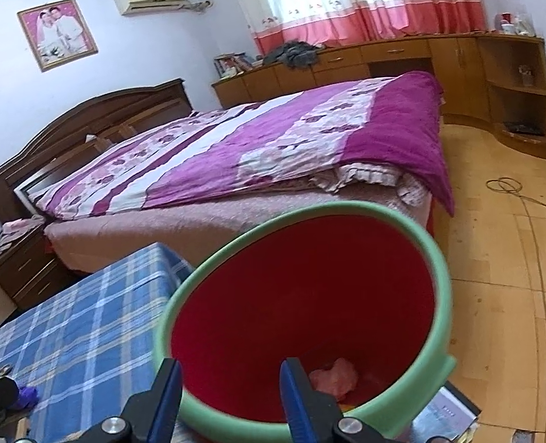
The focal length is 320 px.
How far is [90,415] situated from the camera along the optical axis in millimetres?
205

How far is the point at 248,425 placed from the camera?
0.150 meters

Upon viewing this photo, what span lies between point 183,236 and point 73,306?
479 millimetres

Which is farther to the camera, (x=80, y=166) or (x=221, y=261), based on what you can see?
(x=80, y=166)

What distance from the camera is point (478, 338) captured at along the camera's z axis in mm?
715

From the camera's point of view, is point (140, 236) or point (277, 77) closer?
point (140, 236)

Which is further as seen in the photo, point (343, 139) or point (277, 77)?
point (277, 77)

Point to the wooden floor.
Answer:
(538, 341)

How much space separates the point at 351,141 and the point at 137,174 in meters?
1.227

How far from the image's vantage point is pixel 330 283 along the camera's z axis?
1.195 ft

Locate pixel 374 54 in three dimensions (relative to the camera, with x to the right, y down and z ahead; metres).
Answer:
(0.933, -1.521, 2.451)

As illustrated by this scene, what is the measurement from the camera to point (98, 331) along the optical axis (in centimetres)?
32.0

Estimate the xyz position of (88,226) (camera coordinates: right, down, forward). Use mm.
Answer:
(-804, -9, 1231)

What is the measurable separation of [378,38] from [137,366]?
3173mm

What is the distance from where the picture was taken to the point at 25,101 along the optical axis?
166.3 cm

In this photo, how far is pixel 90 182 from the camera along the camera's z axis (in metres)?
1.679

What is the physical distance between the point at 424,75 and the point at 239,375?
1.984m

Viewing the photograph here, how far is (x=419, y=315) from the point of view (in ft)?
0.856
